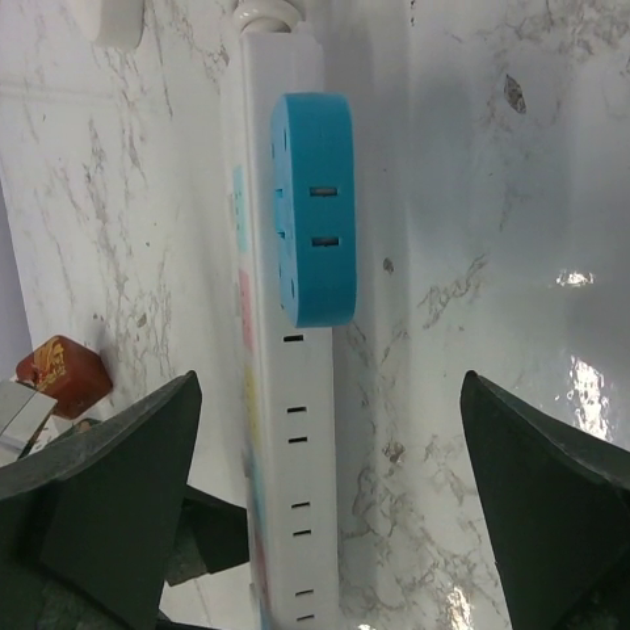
[request] So in this frame, is the strip at pixel x=293, y=448 off to the left or the right of the gripper?
A) left
B) right
[reply] A
[request] The blue plug at pixel x=314, y=211 is fixed. To meet it, should the strip at pixel x=293, y=448 go farther from the camera or closer to the camera? Select one of those two.
A) closer
B) farther
[reply] A
[request] The blue plug at pixel x=314, y=211 stays where it is. Does the strip at pixel x=293, y=448 need to move up or down in the image to get there?
A) up
B) down
[reply] A
